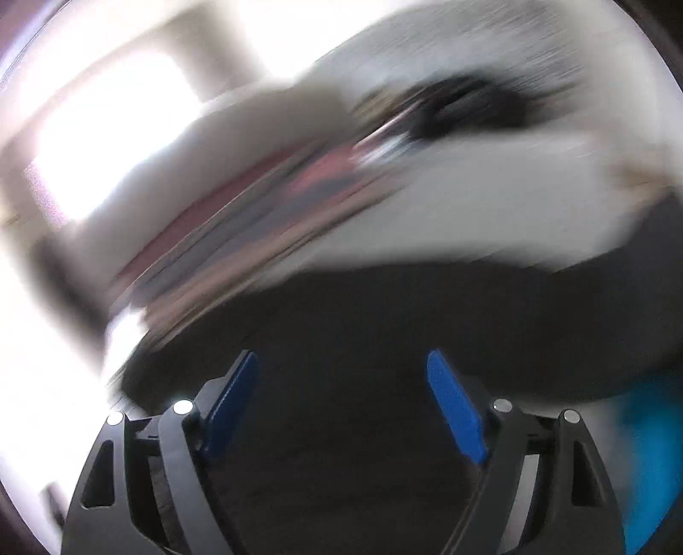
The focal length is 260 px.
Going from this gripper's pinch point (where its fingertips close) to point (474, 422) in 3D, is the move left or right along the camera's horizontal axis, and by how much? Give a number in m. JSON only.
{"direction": "right", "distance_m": 0.041}

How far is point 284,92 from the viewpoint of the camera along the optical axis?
18.97 inches

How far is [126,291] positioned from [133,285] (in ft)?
0.163

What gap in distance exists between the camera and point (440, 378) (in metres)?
0.106

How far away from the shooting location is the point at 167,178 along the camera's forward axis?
1.726ft

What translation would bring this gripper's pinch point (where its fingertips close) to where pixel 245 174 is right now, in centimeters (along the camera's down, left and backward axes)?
(-29.9, 23.9, -43.9)

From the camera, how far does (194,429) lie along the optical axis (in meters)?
0.065

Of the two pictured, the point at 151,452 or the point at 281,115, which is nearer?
the point at 151,452

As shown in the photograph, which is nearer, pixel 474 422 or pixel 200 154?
pixel 474 422

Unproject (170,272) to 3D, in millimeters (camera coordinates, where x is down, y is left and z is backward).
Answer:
(-28, 480, -613)

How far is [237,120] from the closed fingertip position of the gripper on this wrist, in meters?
0.608

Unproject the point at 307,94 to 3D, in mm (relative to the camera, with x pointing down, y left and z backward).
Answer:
(-450, 84, -506)

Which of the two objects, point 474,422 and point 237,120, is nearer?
point 474,422

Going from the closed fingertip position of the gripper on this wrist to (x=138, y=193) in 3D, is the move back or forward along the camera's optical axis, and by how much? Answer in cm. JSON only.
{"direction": "forward", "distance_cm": 39.0}

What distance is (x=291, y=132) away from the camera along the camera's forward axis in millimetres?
542

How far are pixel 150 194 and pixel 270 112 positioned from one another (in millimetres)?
387

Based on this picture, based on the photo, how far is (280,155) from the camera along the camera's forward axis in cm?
56.2

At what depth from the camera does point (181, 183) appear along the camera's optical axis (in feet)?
1.787

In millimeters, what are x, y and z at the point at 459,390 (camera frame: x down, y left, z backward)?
(41, -44, -85)

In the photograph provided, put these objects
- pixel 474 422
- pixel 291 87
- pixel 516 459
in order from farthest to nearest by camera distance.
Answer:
1. pixel 291 87
2. pixel 474 422
3. pixel 516 459

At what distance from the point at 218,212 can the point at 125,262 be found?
0.422m

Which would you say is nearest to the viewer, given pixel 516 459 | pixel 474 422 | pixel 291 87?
pixel 516 459

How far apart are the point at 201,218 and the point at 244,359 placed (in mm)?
610

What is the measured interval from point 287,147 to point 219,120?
0.184 m

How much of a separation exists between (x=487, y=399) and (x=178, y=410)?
0.105m

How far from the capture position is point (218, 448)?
0.068 meters

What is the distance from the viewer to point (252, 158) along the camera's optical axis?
0.555 m
